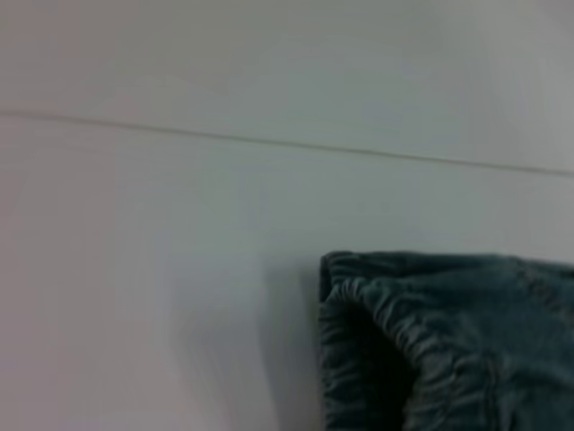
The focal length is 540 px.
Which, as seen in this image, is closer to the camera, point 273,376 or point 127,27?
point 273,376

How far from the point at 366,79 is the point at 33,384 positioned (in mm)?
346

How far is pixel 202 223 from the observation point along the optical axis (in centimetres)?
29.2

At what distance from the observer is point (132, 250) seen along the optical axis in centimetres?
26.7

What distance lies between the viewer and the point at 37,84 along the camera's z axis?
1.075 ft

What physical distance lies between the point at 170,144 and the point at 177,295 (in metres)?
0.108

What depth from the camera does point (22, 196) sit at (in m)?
0.269

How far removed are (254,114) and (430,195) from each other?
132 mm

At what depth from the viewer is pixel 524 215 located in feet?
1.285

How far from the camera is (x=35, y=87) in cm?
32.6

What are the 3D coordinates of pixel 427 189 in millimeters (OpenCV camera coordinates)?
(101, -19, 377)

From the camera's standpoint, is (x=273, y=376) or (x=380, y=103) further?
(x=380, y=103)

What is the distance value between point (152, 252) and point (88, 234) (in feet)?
0.102

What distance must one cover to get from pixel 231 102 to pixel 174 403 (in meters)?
0.217

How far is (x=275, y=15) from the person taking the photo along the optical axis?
0.487 metres

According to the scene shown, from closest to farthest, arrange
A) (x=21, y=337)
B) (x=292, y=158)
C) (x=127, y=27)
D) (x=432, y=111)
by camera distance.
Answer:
(x=21, y=337), (x=292, y=158), (x=127, y=27), (x=432, y=111)

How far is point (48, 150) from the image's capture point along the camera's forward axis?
0.294 m

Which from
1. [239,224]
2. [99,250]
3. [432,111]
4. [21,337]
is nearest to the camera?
[21,337]

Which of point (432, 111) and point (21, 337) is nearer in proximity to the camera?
point (21, 337)

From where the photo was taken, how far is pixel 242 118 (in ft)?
1.202

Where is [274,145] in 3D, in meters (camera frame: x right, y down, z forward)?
(-0.004, -0.047, 0.358)

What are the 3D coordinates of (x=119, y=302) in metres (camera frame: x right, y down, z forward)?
(-0.072, 0.038, 0.246)

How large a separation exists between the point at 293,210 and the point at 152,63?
151mm
